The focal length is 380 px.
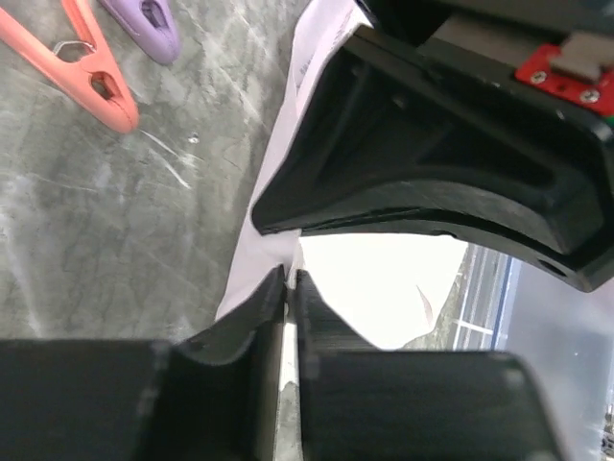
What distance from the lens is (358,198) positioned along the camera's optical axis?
0.384 ft

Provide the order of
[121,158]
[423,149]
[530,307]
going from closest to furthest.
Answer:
[423,149], [121,158], [530,307]

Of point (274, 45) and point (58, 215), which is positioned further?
point (274, 45)

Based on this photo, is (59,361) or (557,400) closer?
(59,361)

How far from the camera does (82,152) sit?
0.488ft

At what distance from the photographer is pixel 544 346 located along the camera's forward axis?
442 mm

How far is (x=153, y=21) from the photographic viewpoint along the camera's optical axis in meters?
0.155

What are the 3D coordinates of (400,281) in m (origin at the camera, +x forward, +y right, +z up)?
(0.271, 0.069, -0.035)

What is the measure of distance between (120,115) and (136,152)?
0.77 inches

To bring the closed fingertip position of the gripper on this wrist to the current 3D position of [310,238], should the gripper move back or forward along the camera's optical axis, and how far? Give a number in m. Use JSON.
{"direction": "forward", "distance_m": 0.069}

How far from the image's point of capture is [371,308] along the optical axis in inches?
10.01

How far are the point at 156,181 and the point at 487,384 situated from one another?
0.531 ft

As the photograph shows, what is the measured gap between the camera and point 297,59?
0.209 meters

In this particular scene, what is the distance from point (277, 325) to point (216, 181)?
0.107 meters

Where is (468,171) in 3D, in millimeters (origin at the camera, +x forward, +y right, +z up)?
(80, 35, 13)

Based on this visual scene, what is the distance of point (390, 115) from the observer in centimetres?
12.0

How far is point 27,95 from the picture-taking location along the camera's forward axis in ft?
0.450

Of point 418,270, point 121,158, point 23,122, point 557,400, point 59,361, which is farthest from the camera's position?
point 557,400

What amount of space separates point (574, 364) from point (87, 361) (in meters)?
0.639

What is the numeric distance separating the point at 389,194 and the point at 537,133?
44mm

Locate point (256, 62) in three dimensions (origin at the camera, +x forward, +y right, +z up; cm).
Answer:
(19.4, -2.5, 8.8)

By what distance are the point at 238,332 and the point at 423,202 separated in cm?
6.1

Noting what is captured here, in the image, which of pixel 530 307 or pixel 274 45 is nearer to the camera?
pixel 274 45

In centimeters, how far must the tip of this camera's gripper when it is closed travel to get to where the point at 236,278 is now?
4.7

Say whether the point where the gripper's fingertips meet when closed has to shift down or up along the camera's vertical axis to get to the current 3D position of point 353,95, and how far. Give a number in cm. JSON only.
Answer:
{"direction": "up", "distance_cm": 6.3}

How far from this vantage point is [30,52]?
12.7 centimetres

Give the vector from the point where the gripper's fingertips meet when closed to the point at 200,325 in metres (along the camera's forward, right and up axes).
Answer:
(0.033, -0.045, -0.027)
